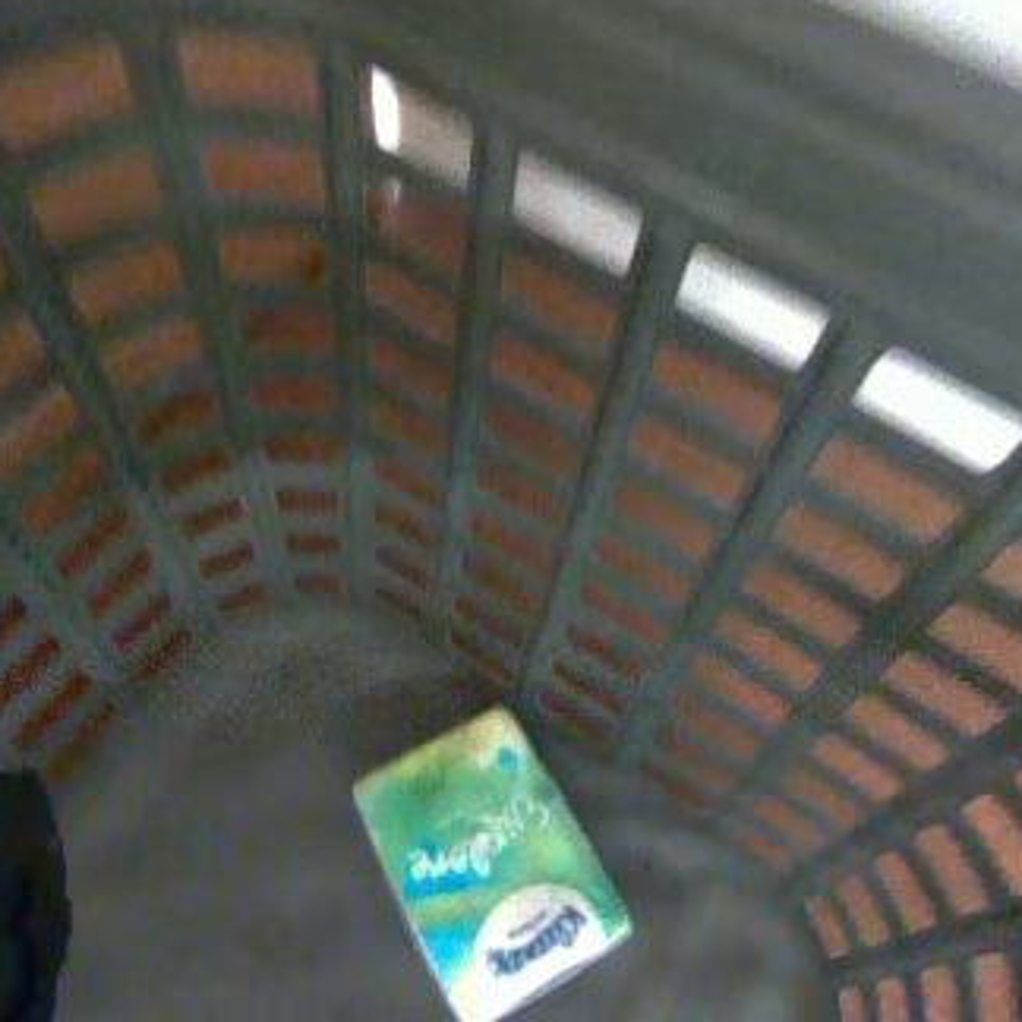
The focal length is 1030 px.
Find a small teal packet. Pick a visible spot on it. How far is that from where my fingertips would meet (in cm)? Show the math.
Where the fingertips would meet: pixel (545, 819), depth ≈ 9.5 cm
Small teal packet: pixel (499, 881), depth ≈ 29.4 cm
Ahead = object depth - fingertip depth = 29.4 - 9.5 = 19.9 cm
Right of the fingertips ≈ -1.5 cm
Down from the fingertips ≈ 8.8 cm
Total distance = √(ahead² + right² + down²) = √(19.9² + (-1.5)² + 8.8²) = 21.8 cm
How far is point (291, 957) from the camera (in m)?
0.298
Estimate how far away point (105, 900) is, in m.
0.301
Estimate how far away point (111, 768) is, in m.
0.314
